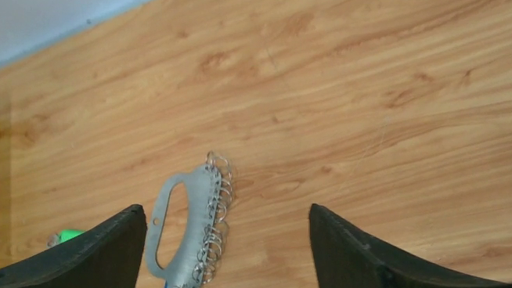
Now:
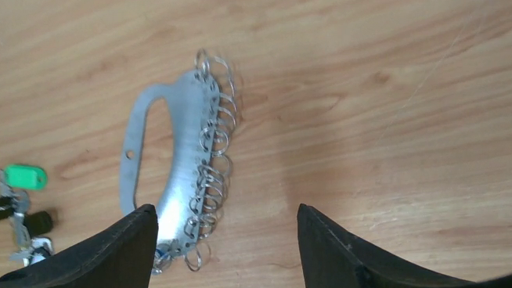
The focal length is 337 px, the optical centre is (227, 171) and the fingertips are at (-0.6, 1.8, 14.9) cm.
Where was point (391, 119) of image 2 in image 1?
[334, 195]
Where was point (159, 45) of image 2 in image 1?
[182, 148]
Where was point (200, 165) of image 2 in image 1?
[206, 227]
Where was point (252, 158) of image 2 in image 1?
[242, 223]
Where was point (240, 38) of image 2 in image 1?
[236, 145]
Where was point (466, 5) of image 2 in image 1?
[372, 128]
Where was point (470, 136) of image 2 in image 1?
[384, 206]
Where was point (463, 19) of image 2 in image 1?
[371, 135]
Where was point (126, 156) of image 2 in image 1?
[153, 222]
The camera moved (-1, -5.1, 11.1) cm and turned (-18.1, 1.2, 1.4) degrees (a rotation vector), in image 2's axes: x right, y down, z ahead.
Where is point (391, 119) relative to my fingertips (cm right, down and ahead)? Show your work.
Same point in image 1: (334, 195)
Lens distortion: small
Without the rotation = (334, 195) rotated by (18.1, -1.2, -1.4) degrees = (328, 84)
Parallax in x = 328 - 391 = -63 px
Pixels from centre = 328 - 227 = 101 px
Depth = (focal length × move right - pixels from centre × move ahead) / parallax = (337 × (-1) - 101 × 11.1) / (-63) = (-337 - 1121.1) / (-63) = -1458.1 / (-63) = 23.1 cm
Right of the camera = (x - centre x) × depth / focal length = (391 - 227) × 23.1 / 337 = 11.2 cm
Down from the camera = (y - centre y) × depth / focal length = (119 - 171) × 23.1 / 337 = -3.6 cm
Offset = (right, down, depth) - fingertips = (11.2, -3.6, 23.1) - (-0.6, 1.8, 14.9) = (11.8, -5.4, 8.2) cm
Between the fingers? no
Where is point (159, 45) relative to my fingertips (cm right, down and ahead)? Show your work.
Same point in image 1: (182, 148)
Lens distortion: small, but the point shifts too little to triangulate reliably
Estimated depth ≈ 28.0 cm
Right of the camera = (x - centre x) × depth / focal length = (159 - 227) × 28.0 / 337 = -5.6 cm
Down from the camera = (y - centre y) × depth / focal length = (45 - 171) × 28.0 / 337 = -10.5 cm
Offset = (right, down, depth) - fingertips = (-5.6, -10.5, 28.0) - (-0.6, 1.8, 14.9) = (-5.0, -12.3, 13.1) cm
Between the fingers? no
